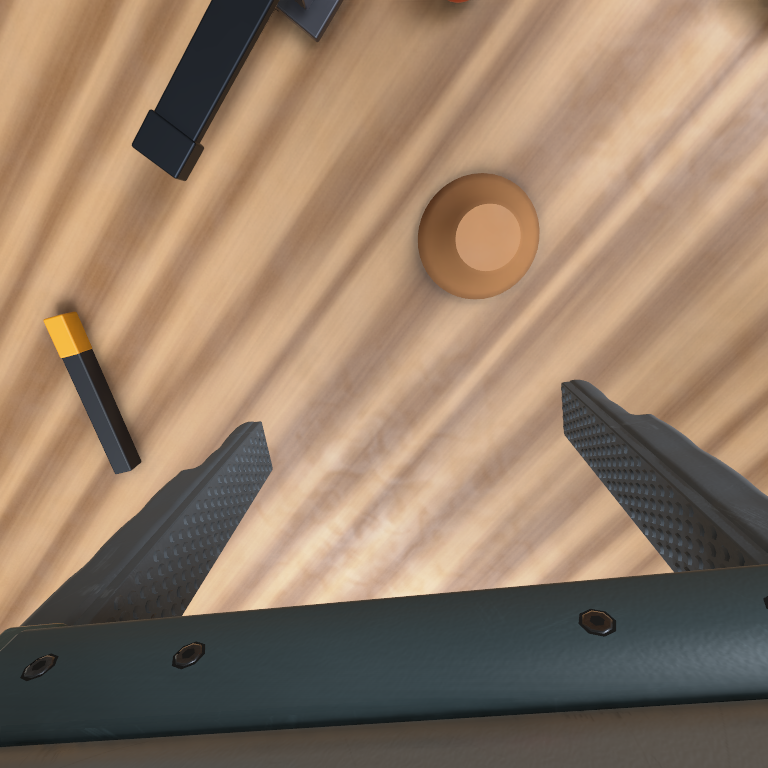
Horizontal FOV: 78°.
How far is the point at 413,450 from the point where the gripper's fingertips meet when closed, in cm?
29.9

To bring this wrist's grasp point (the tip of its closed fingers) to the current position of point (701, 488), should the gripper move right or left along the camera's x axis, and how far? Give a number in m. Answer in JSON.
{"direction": "right", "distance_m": 0.061}

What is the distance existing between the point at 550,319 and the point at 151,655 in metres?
0.44

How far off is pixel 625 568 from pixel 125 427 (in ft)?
1.87

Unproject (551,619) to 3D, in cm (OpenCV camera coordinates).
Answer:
(2.3, 3.3, 6.6)

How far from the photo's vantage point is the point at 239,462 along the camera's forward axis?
0.18m

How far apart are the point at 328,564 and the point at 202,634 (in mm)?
503

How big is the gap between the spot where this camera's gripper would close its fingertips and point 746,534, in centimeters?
12.9

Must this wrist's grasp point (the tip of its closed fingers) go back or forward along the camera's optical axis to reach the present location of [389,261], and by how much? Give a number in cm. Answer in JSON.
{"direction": "forward", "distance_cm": 24.0}

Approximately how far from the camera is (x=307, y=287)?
0.46m

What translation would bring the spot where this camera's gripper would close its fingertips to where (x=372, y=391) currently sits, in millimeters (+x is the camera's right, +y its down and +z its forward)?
(-23, -11, 277)

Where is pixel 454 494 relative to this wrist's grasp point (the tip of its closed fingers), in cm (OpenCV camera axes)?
(6.5, 10.1, 30.7)

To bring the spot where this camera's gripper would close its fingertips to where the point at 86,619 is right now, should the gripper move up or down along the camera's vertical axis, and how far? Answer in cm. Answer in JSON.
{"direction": "down", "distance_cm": 3.0}

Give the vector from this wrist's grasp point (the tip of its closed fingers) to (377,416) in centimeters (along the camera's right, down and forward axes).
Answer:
(-1.8, 1.5, 28.5)

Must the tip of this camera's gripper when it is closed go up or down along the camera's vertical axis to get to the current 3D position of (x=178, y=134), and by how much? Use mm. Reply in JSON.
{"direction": "up", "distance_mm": 195}

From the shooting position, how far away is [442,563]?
54.0 cm

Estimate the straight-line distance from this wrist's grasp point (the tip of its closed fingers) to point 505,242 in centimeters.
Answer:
23.7

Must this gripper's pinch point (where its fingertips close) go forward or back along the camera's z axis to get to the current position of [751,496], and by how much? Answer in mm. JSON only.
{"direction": "back", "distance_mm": 104}

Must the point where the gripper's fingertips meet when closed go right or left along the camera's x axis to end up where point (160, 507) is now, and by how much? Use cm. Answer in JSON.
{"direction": "left", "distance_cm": 7.8}

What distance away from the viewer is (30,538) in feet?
1.81
